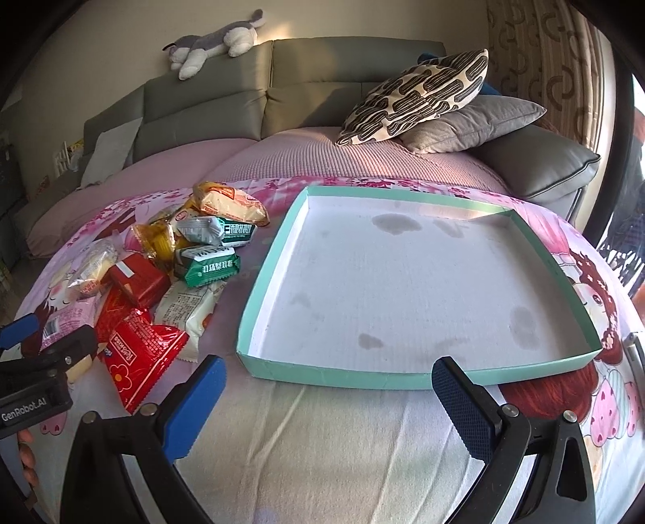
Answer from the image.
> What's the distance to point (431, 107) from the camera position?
The depth is 38.8 cm.
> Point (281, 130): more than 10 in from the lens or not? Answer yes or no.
yes
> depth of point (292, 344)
The camera is 16.9 cm from point (292, 344).
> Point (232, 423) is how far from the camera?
Estimated at 12.8 cm.
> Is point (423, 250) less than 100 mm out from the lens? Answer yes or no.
no
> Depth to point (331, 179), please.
Estimated at 37.6 cm.
